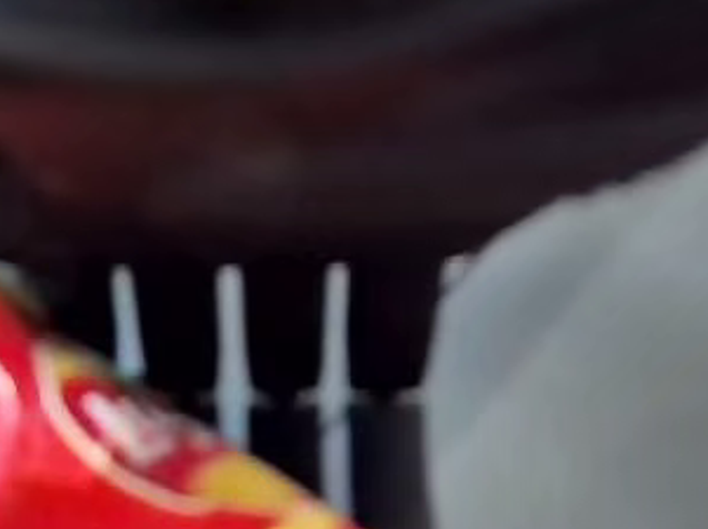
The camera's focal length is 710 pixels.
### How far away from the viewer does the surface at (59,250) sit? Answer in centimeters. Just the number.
7

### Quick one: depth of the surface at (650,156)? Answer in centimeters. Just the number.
7

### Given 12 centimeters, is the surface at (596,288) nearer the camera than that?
No.

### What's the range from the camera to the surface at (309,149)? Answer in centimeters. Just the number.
6

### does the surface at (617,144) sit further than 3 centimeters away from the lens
Yes.

